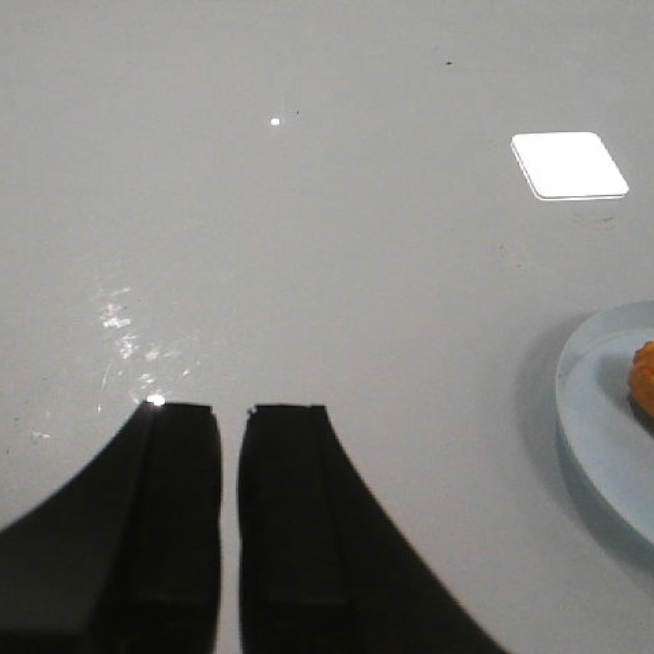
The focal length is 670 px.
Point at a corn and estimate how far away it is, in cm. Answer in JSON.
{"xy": [651, 364], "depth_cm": 38.7}
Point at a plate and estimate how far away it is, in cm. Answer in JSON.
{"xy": [619, 453], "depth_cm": 38.2}
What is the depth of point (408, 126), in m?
0.569
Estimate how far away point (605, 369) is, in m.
0.418
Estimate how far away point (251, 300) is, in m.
0.448
